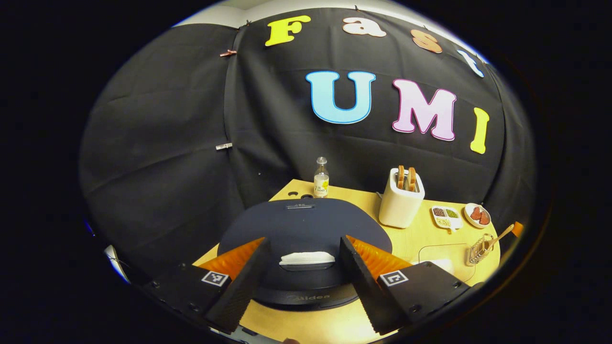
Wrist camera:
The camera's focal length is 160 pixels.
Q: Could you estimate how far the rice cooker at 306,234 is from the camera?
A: 0.174 metres
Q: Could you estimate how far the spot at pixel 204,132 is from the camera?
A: 0.649 metres
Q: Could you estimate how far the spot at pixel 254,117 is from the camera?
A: 0.773 metres
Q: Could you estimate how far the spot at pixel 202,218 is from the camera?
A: 0.683 metres
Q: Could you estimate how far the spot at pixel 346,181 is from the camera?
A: 0.751 metres
